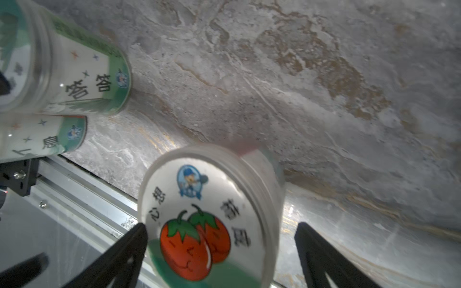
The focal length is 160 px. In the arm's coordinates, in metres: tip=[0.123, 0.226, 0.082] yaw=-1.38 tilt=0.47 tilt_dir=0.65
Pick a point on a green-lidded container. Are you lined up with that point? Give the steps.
Green-lidded container: pixel (66, 71)
Where the gripper would land: (224, 232)
Gap right in the picture ~ -0.131 m
Gap up in the picture ~ 0.101 m
Picture right, in the arm's axes = (cos(yaw), sin(yaw)) = (cos(-1.38), sin(-1.38)) = (0.190, -0.982)
Picture up, in the arm's axes = (-sin(yaw), cos(yaw)) = (0.982, 0.190)
Move = gap right * picture right + gap up * picture up = -0.131 * (0.190, -0.982) + 0.101 * (0.982, 0.190) = (0.074, 0.148) m
New position = tip + move = (0.123, 0.226) + (0.074, 0.148) = (0.197, 0.374) m
Length of the move = sqrt(0.074**2 + 0.148**2) = 0.165 m
Lined up (within 0.02 m)? 0.165 >= 0.02, so no
